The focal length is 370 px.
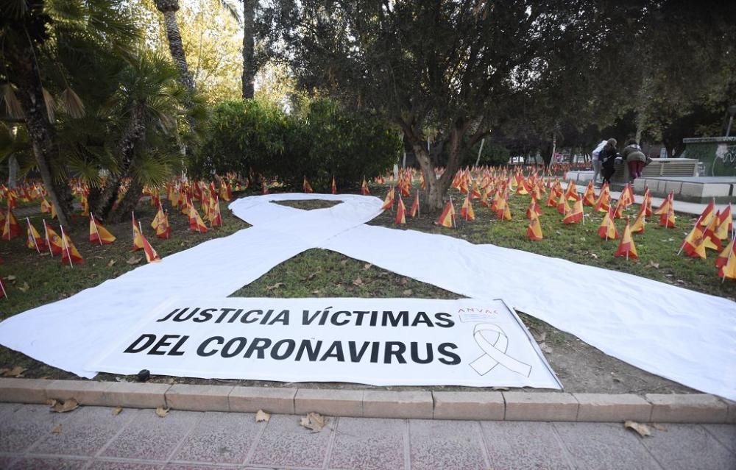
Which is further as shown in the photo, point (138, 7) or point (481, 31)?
point (138, 7)

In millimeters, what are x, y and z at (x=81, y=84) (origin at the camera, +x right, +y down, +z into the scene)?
(-5676, -2987, 7293)

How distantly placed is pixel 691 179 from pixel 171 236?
14.5m

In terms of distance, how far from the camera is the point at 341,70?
21.3 feet

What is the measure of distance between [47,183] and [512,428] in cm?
915

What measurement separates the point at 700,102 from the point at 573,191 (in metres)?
7.76

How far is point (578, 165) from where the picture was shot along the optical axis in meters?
31.8

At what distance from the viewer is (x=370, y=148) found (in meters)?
12.5

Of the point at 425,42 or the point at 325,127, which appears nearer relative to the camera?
the point at 425,42

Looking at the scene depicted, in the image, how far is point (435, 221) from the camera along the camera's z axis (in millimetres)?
8109

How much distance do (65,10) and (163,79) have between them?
202 cm

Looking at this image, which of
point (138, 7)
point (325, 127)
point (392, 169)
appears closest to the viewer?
point (325, 127)

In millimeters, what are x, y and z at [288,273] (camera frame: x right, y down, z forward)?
(-1135, 549, 5285)

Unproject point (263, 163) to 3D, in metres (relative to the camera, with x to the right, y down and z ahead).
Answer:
(-3.60, -2.47, 12.74)

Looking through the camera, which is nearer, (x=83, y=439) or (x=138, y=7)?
(x=83, y=439)

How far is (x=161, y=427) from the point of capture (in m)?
2.65

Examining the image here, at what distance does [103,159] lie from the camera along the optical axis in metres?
7.52

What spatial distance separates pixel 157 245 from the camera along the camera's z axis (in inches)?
271

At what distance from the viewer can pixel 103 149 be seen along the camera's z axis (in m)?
7.69

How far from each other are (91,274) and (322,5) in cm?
577

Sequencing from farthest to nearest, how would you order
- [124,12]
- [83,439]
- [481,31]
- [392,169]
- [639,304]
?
[392,169], [124,12], [481,31], [639,304], [83,439]

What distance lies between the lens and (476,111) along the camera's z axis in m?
6.86

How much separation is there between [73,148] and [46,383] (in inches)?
251
